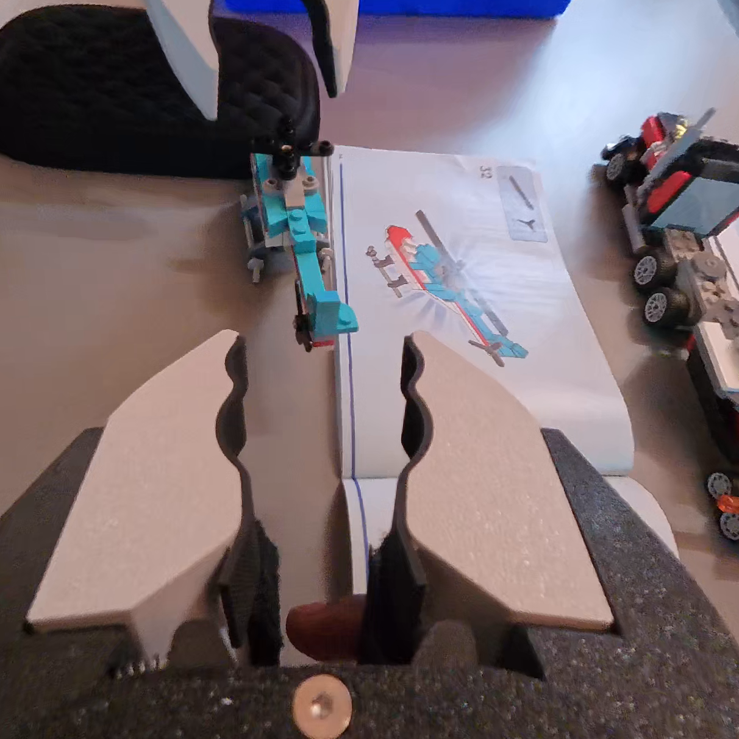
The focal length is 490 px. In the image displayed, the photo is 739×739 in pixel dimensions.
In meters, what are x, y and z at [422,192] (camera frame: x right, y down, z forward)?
(0.029, -0.102, 0.284)

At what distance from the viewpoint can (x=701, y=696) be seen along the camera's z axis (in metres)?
0.058

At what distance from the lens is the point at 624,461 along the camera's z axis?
21.9 cm

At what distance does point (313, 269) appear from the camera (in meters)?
0.185

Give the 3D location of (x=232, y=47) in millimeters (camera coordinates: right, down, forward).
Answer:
(-83, -192, 286)

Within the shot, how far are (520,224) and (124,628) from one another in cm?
27.8

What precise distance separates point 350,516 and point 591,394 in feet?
0.413

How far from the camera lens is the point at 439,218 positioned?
27.6 cm

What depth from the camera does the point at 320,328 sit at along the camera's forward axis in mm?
167

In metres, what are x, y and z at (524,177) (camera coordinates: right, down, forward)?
(0.092, -0.116, 0.306)

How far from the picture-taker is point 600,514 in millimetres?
79

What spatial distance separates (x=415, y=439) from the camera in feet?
0.335

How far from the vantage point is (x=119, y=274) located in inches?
8.74

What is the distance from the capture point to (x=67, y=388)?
192mm
